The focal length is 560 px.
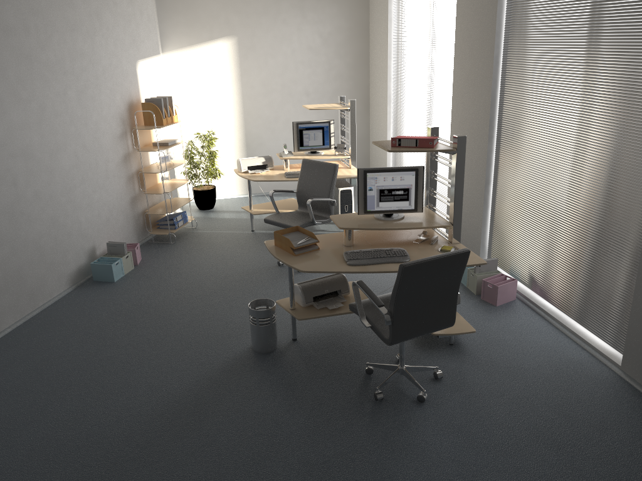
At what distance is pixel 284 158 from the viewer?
269 inches

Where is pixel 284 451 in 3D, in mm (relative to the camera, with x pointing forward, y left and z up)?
(3254, 215, -1238)

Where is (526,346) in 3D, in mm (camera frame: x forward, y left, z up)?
(4248, -1573, -812)

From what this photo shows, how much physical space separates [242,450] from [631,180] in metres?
3.03

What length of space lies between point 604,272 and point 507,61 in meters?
2.08

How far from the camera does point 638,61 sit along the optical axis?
3521 mm

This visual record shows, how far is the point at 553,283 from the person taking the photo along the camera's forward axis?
15.2 feet

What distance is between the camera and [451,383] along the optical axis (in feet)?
12.6

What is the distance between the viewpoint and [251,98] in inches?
321

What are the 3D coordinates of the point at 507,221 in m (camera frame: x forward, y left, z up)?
(5.22, -1.75, 0.18)

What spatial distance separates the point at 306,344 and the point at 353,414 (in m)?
0.94

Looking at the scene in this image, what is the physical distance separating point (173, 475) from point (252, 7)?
6.51 metres

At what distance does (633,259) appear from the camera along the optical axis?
12.3ft

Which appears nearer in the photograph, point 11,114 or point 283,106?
point 11,114

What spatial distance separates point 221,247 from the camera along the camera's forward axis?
6.51 meters

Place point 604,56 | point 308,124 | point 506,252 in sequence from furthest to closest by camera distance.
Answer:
point 308,124, point 506,252, point 604,56

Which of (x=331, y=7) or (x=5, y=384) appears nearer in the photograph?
(x=5, y=384)

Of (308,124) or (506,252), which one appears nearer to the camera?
(506,252)

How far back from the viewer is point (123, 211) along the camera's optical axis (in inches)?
250

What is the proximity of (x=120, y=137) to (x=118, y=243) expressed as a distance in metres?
1.24

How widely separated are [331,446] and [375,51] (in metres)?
6.24

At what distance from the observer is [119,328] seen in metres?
4.73

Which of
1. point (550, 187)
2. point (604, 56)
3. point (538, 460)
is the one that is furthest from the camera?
point (550, 187)
